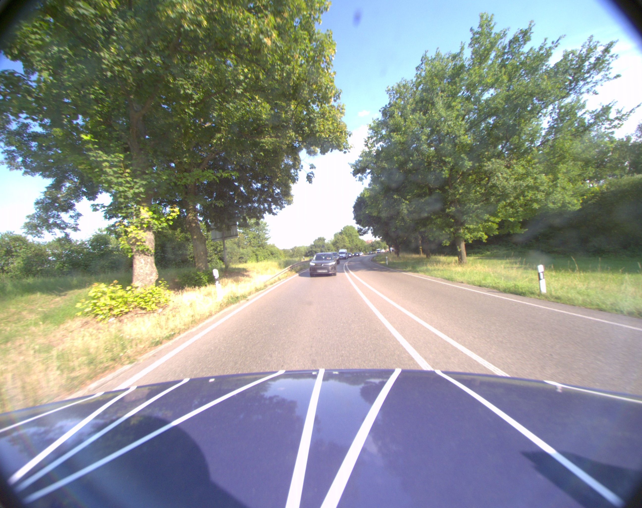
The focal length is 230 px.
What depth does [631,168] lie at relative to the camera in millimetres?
26768

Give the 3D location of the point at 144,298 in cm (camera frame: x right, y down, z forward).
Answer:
(-424, 100, 537)

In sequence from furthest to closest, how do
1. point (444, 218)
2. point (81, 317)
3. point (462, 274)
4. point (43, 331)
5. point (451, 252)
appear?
point (451, 252), point (444, 218), point (462, 274), point (81, 317), point (43, 331)

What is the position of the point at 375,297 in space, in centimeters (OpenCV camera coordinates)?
(196, 150, 835)

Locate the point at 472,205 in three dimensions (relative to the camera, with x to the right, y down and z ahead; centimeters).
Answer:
(909, -307, 1363)

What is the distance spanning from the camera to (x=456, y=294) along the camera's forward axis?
8.32 meters

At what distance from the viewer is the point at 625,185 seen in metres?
22.0

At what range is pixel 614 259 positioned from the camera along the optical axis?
765 inches

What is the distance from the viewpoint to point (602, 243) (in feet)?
78.0

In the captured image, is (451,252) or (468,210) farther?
(451,252)

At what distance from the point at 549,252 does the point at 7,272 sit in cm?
5076

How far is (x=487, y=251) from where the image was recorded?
3700 centimetres

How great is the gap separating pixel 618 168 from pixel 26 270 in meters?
64.3

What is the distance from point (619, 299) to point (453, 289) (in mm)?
4192

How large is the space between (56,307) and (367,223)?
31.5 meters

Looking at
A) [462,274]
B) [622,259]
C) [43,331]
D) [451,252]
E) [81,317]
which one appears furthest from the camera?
[451,252]

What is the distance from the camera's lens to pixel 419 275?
15.4 m

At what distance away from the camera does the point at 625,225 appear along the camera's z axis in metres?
22.5

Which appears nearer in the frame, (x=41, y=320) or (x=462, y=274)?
(x=41, y=320)

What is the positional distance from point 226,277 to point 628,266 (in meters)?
27.8

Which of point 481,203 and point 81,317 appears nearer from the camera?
point 81,317

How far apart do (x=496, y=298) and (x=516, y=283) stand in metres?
3.34

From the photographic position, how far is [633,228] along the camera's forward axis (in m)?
22.0
